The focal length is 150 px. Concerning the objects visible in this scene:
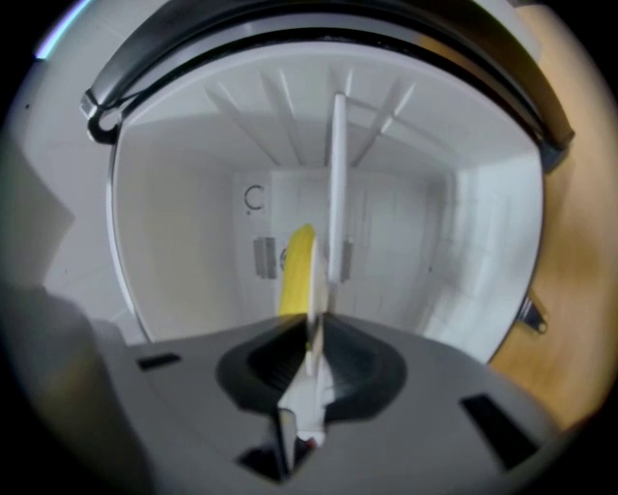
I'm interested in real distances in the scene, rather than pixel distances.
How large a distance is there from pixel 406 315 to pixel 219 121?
43.2cm

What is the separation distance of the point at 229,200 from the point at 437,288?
1.311ft

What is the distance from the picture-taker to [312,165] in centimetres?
21.6

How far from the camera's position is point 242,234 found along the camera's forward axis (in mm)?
266

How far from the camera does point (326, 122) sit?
10.0cm

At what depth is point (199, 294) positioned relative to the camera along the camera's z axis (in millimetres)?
172

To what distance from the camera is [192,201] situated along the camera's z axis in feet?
0.509

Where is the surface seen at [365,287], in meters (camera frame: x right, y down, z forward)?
(0.108, 0.087, 0.275)

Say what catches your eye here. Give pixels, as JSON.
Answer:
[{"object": "corn", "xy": [296, 271]}]

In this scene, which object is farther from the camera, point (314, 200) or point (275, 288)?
point (275, 288)

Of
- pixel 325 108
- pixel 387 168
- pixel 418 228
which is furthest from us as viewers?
pixel 418 228

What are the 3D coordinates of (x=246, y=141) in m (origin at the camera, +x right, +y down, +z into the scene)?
(-0.069, -0.109, 0.129)

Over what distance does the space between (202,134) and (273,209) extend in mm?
164

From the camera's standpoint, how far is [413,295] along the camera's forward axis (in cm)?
26.0

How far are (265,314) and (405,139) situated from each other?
14.91 inches

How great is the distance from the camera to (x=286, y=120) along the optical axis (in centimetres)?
9.7

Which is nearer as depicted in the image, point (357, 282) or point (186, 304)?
point (186, 304)

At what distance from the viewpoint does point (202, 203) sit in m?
0.174
